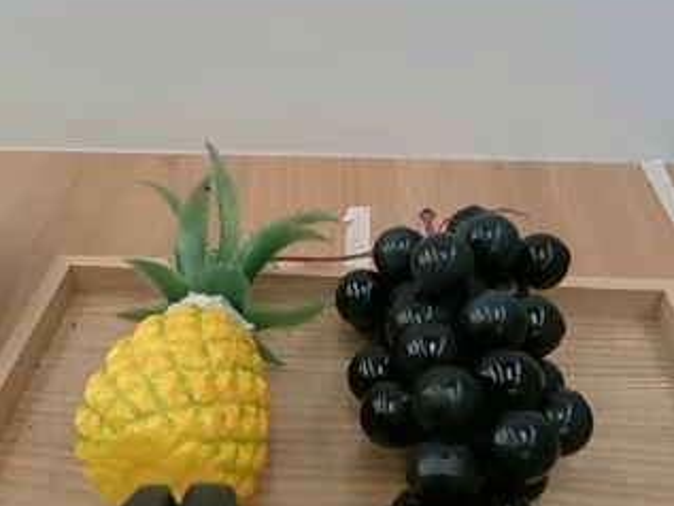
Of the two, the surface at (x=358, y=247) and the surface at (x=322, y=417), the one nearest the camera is the surface at (x=322, y=417).
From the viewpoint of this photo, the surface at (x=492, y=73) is 18 in away.
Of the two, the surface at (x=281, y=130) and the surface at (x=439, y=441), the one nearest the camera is the surface at (x=439, y=441).
